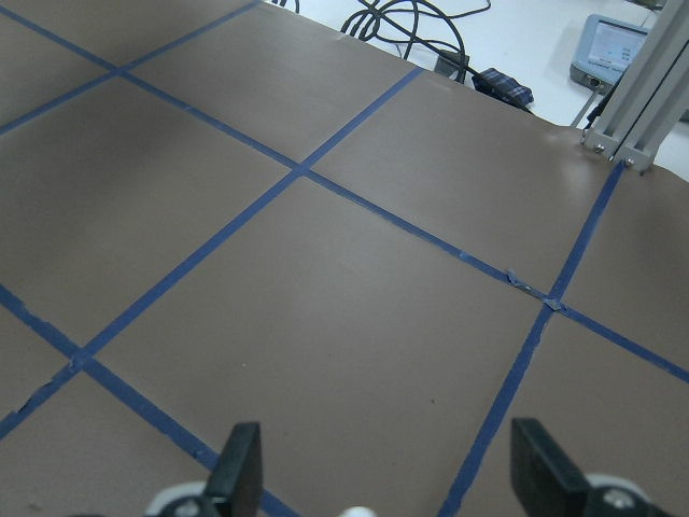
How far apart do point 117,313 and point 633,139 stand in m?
0.50

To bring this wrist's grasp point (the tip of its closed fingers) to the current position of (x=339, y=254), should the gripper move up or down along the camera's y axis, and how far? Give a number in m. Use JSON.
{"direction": "up", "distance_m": 0.061}

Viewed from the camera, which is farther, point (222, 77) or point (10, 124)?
point (222, 77)

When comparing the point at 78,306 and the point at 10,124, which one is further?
the point at 10,124

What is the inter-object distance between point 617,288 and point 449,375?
0.18m

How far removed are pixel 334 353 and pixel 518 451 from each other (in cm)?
21.5

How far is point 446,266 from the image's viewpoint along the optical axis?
1.344 ft

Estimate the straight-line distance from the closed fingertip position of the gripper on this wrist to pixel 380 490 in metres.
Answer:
0.16

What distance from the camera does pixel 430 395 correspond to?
1.107ft

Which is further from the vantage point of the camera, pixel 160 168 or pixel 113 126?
pixel 113 126

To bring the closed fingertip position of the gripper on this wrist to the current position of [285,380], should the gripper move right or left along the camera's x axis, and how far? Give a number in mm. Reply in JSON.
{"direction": "left", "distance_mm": 52}

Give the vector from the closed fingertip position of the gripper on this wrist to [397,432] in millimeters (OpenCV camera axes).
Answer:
(21, 53, 160)

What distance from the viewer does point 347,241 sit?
0.41 m

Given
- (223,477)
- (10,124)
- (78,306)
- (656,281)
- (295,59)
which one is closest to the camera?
(223,477)

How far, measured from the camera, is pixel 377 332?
0.36m

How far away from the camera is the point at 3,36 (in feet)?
1.81

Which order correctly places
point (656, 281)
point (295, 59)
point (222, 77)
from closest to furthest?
point (656, 281) → point (222, 77) → point (295, 59)

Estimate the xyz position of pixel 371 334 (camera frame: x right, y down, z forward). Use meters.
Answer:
(0.018, 0.055, 0.362)

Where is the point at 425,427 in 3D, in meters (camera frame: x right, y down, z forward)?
(0.051, 0.109, 0.324)

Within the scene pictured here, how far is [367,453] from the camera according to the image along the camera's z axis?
0.31m

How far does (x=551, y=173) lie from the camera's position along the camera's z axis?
19.67 inches

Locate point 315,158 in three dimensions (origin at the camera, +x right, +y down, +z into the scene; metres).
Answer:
(-0.029, -0.095, 0.477)

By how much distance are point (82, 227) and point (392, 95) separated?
0.34 meters

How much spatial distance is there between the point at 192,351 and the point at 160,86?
1.037ft

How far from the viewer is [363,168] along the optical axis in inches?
18.69

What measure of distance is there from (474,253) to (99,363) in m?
0.29

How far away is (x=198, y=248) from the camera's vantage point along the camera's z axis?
1.295 feet
